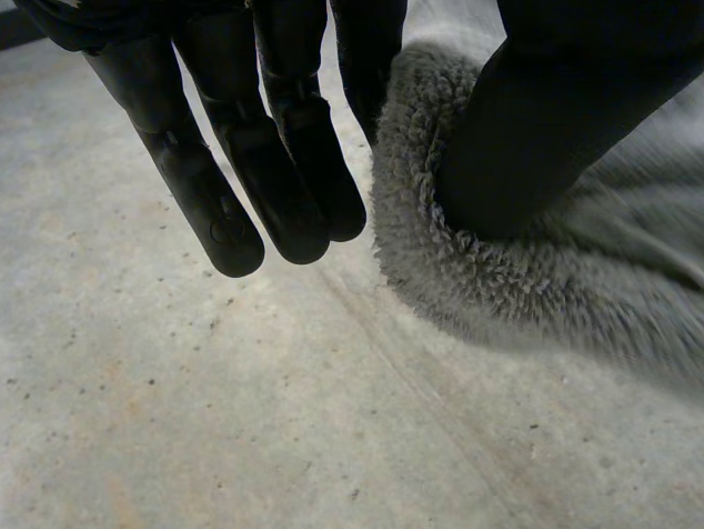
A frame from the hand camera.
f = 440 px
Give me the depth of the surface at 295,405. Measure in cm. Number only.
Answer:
52.8
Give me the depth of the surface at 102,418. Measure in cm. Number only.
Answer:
52.8
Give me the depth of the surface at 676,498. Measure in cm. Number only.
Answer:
45.3
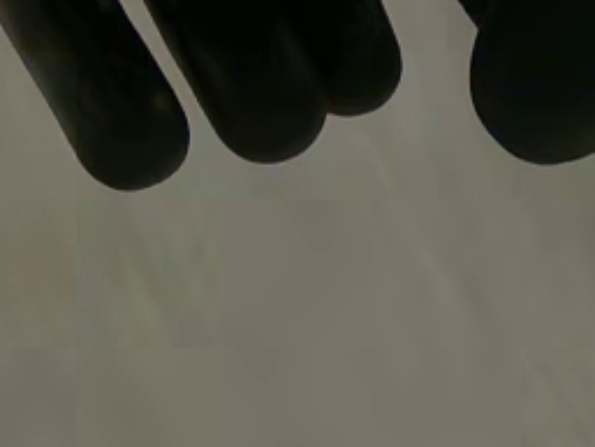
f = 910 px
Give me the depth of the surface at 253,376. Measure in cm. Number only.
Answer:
55.7
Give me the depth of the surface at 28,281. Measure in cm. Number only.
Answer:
53.7
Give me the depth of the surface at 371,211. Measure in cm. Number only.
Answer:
56.3
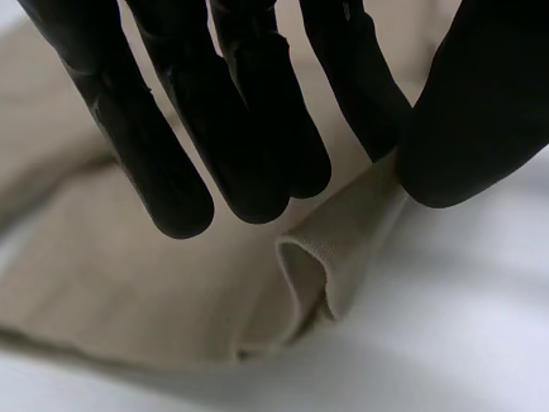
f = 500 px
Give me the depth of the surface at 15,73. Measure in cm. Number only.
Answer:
49.3
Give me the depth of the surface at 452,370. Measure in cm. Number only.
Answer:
23.6
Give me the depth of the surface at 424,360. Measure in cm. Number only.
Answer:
24.3
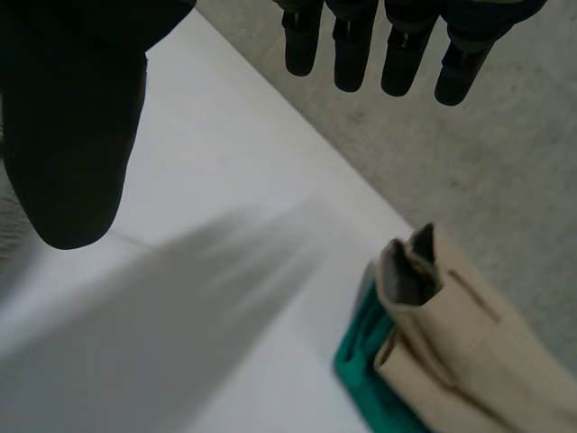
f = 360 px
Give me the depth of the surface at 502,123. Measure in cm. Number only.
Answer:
55.1
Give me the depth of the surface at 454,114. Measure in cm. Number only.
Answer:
57.5
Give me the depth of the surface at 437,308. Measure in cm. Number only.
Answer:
21.4
